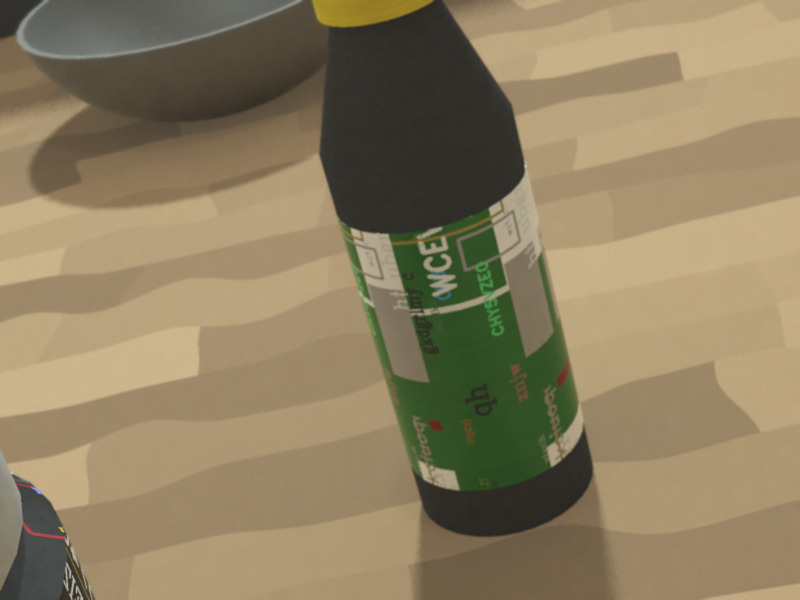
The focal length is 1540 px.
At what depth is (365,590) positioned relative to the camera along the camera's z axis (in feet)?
1.26

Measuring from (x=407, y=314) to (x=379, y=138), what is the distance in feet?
0.15

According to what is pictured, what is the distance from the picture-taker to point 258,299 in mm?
536

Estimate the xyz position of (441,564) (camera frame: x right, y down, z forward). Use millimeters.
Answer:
(10, 66, 386)

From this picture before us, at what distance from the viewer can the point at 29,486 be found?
0.21 meters

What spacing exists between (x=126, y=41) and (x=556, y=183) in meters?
0.30

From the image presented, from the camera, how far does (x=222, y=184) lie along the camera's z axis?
633 millimetres

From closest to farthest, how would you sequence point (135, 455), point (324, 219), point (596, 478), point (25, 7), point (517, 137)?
point (517, 137) < point (596, 478) < point (135, 455) < point (324, 219) < point (25, 7)

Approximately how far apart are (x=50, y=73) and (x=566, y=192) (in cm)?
25.4

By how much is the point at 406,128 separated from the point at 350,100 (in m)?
0.01

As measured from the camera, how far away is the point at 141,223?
24.35 inches

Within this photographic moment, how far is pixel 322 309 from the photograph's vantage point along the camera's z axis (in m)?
0.52

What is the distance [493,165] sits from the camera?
348mm

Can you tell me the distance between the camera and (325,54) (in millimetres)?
680

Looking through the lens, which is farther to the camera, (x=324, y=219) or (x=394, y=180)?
(x=324, y=219)

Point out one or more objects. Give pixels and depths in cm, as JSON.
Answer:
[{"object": "bowl", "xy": [180, 68], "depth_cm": 64.2}]

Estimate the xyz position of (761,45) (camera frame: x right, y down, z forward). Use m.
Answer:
(0.146, -0.103, 0.622)

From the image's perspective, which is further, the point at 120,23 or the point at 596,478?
the point at 120,23
